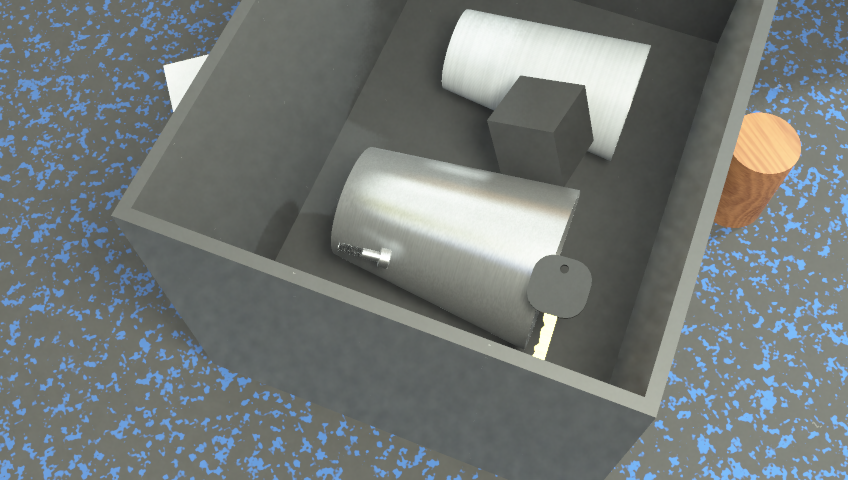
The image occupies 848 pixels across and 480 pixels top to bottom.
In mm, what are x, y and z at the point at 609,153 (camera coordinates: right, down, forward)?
(100, -47, 497)

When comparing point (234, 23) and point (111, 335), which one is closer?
point (234, 23)

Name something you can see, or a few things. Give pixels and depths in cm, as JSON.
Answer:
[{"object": "cup", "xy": [545, 54], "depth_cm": 48.8}, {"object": "cylinder", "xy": [757, 168], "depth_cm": 46.0}]

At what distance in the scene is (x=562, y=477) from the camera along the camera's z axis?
1.344 feet

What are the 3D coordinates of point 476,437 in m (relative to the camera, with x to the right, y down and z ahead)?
(0.023, 0.087, 0.406)

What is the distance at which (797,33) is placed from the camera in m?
0.571

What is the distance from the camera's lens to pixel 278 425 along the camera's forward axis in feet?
1.535

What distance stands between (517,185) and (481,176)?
18 mm

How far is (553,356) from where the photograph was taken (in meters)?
0.479

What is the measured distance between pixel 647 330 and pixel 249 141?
0.191 meters

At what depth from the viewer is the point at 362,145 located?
0.535 meters

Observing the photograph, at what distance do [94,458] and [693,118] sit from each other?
1.242 feet

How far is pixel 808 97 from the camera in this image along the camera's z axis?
55.0cm

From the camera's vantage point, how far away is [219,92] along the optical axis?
0.367m

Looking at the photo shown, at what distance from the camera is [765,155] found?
18.23 inches

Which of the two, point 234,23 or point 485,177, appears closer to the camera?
point 234,23

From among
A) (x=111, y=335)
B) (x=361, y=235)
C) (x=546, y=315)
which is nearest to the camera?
(x=546, y=315)

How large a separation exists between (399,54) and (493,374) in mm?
293
